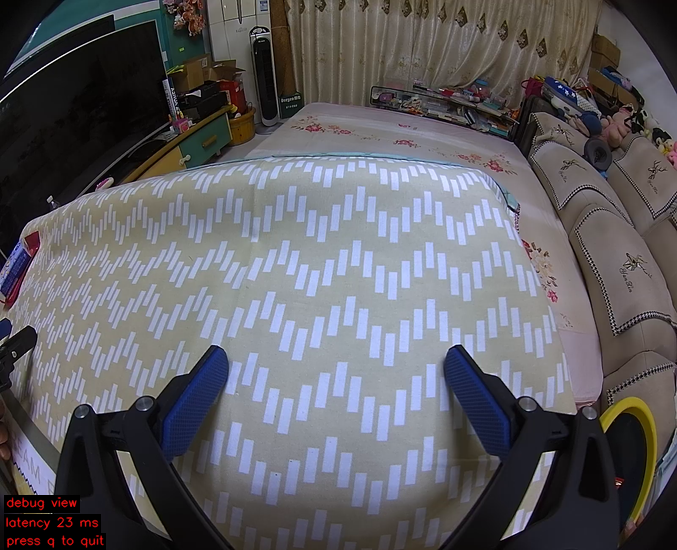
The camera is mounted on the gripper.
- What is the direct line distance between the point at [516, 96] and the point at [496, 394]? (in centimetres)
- 272.8cm
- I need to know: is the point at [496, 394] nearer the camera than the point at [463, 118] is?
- Yep
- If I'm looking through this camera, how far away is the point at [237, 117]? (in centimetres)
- 162.4cm
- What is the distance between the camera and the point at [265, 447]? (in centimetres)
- 8.8cm
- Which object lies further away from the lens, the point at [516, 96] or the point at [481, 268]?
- The point at [516, 96]
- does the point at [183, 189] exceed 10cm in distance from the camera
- Yep
